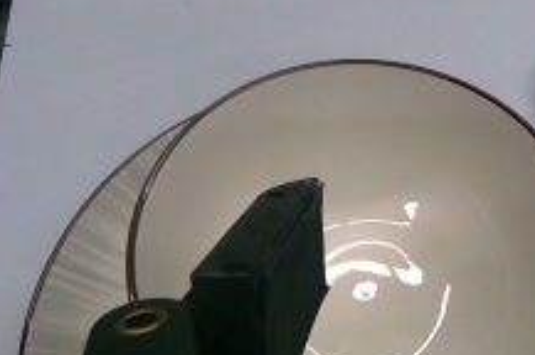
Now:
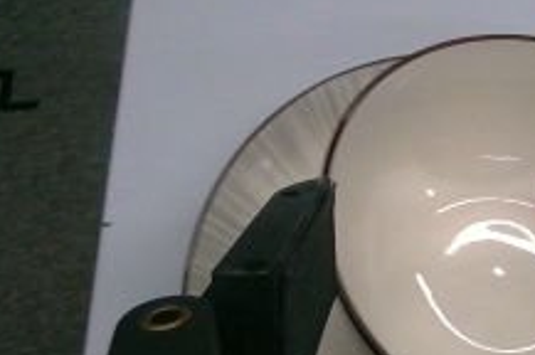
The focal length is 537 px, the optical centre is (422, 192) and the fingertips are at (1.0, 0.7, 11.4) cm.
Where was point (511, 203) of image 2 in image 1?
[375, 223]
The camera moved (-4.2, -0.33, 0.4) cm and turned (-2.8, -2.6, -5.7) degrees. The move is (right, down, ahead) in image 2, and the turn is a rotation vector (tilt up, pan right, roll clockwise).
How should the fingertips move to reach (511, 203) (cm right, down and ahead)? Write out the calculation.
Match in image 1: (375, 223)
Lens distortion: small
Corrected for the turn = (375, 223) rotated by (2.8, 2.6, 5.7) degrees = (398, 193)
Shift in x = 398 - 511 = -113 px
Pixels from centre = 398 - 422 = -24 px
Depth = (focal length × move right - pixels from centre × move ahead) / shift = (537 × (-4.2) - (-24) × 0.4) / (-113) = (-2255.4 - (-9.6)) / (-113) = -2245.8 / (-113) = 19.9 cm
Right of the camera = (x - centre x) × depth / focal length = (511 - 422) × 19.9 / 537 = 3.3 cm
Down from the camera = (y - centre y) × depth / focal length = (203 - 192) × 19.9 / 537 = 0.4 cm
From the fingertips = (right, down, depth) - fingertips = (3.3, 0.4, 19.9) - (1.0, 0.7, 11.4) = (2.3, -0.3, 8.5) cm
Between the fingers? no
